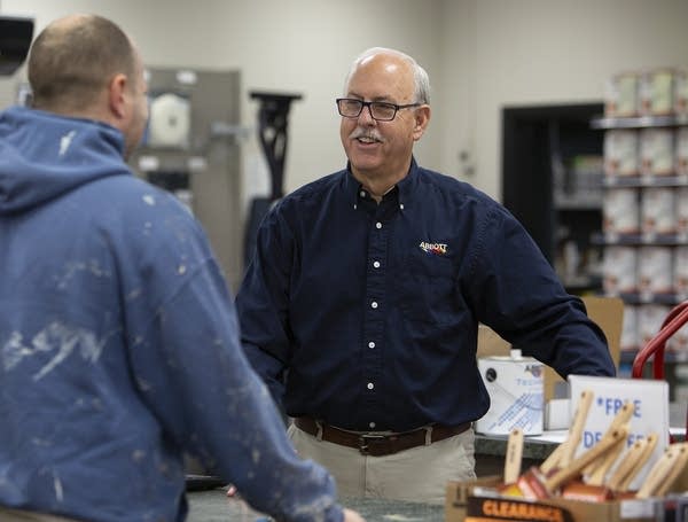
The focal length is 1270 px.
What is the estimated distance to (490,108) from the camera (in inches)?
417

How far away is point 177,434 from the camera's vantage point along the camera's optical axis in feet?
5.49

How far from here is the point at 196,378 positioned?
162 centimetres

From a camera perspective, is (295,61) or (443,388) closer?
(443,388)

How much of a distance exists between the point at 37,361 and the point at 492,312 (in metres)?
1.57

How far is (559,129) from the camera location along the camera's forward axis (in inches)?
497

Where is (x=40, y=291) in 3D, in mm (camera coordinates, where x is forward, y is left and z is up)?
(1628, 388, -40)

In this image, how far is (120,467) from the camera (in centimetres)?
161

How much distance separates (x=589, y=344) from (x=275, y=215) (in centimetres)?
82

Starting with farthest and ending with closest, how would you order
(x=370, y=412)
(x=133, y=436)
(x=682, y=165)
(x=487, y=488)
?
1. (x=682, y=165)
2. (x=370, y=412)
3. (x=487, y=488)
4. (x=133, y=436)

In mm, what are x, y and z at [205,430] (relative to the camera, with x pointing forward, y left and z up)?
(1637, 178, -218)

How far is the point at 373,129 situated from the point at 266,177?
20.3 feet

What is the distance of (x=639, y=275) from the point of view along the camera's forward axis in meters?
9.43

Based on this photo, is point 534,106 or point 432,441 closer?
point 432,441

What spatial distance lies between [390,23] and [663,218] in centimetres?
274

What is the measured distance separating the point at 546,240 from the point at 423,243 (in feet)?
26.1

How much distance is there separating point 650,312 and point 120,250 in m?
8.10

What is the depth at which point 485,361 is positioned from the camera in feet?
11.6

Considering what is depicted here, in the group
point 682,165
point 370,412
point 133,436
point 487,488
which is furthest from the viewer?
point 682,165

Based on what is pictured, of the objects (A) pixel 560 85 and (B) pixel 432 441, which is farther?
(A) pixel 560 85

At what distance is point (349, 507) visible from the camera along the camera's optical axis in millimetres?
2326

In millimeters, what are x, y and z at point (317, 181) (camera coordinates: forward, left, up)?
(3191, 68, 198)

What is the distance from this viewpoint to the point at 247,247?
29.1 feet
